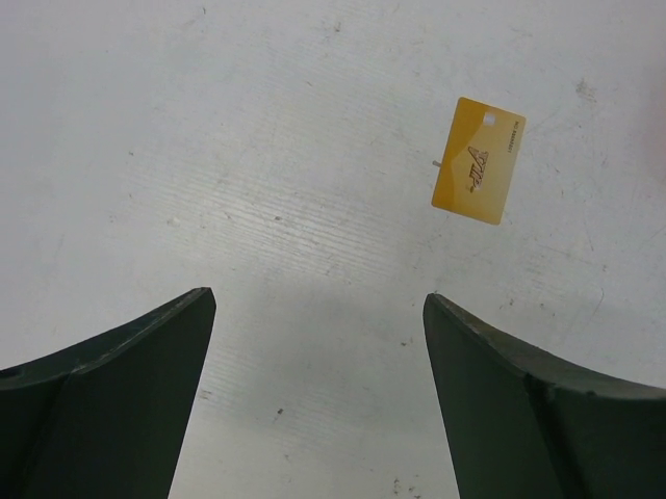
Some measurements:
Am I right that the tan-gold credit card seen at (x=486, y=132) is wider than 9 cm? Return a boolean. False
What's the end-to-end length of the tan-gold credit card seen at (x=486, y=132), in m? Estimated 0.084 m.
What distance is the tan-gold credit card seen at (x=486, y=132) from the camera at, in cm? Approximately 30.2 cm.
